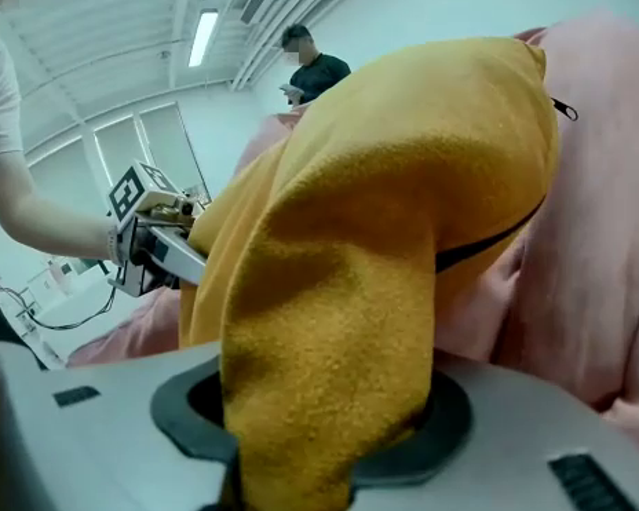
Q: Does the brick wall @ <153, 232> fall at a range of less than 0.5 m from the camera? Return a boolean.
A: I don't see the brick wall anywhere in the frame.
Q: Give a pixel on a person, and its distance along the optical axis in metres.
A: <309, 55>, 1.04 m
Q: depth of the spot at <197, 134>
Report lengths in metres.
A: 3.21 m
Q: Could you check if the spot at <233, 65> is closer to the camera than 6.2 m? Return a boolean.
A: true
